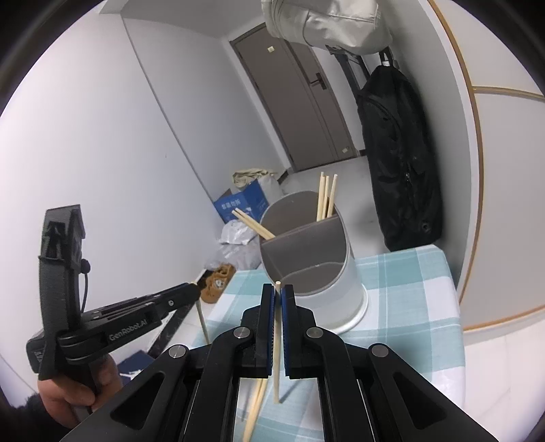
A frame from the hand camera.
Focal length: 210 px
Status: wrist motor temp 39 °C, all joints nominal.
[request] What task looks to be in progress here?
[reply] It looks like thin wooden sticks are being handled at a table with a container on it.
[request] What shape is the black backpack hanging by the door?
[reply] Tall, rounded oblong
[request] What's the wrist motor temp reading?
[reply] The wrist motor is at 39 °C.
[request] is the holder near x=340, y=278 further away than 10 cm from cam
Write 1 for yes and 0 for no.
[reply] 1
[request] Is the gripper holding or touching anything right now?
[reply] It seems to have a thin, light wooden stick at its fingertips.
